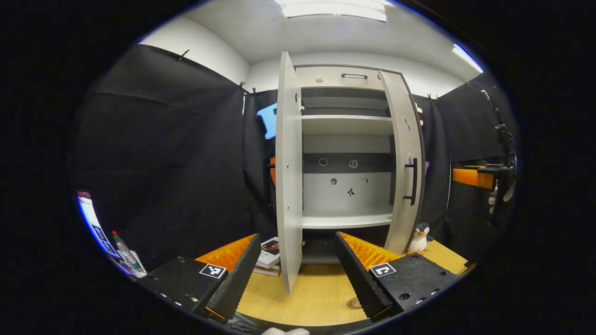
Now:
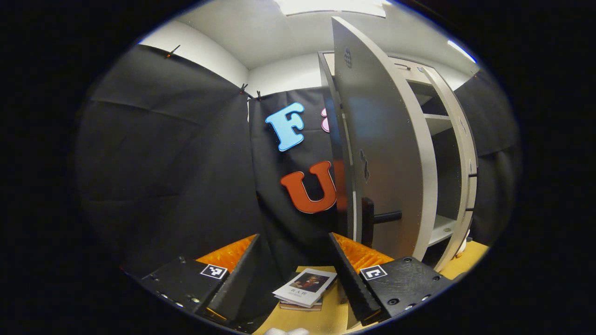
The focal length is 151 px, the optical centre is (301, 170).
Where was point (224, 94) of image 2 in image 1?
[224, 91]
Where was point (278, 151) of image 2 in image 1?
[264, 139]
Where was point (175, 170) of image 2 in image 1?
[183, 149]
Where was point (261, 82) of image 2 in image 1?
[259, 77]
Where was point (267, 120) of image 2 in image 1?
[258, 113]
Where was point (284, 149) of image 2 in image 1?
[269, 137]
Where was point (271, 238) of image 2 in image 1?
[251, 209]
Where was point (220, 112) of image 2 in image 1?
[220, 106]
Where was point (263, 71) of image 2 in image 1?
[263, 67]
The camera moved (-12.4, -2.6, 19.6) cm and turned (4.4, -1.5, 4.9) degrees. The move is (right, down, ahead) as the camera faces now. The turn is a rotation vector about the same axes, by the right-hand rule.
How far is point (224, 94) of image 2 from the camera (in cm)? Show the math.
In image 1: (224, 91)
Lens distortion: too large to triangulate
Depth ≈ 66.0 cm
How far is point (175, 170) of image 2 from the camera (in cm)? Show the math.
In image 1: (183, 149)
Lens distortion: too large to triangulate
Depth ≈ 42.6 cm
